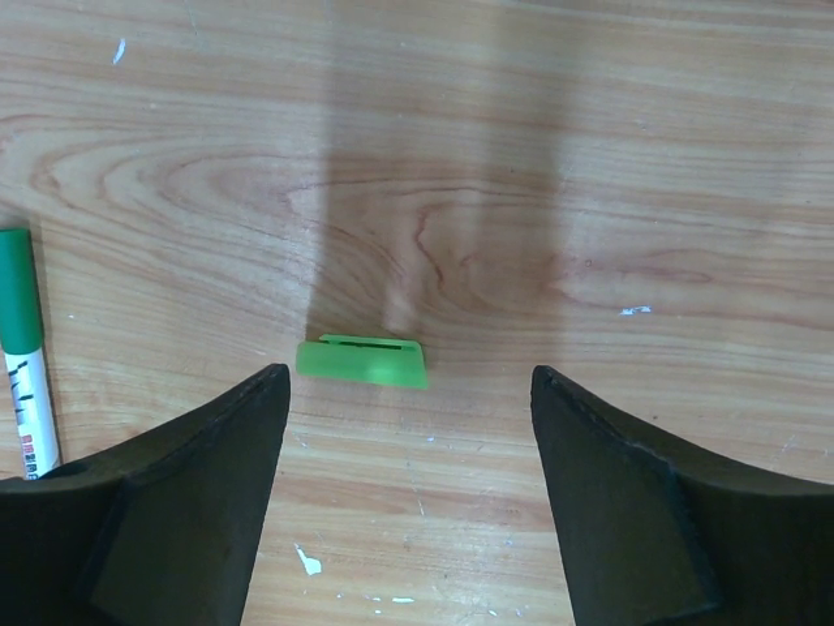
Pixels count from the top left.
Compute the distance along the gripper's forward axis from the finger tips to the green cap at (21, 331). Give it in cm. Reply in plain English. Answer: The approach-axis offset between the TCP and the green cap at (21, 331) is 1.8 cm.
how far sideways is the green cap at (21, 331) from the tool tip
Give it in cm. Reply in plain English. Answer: The off-center distance of the green cap at (21, 331) from the gripper centerline is 12.0 cm left.
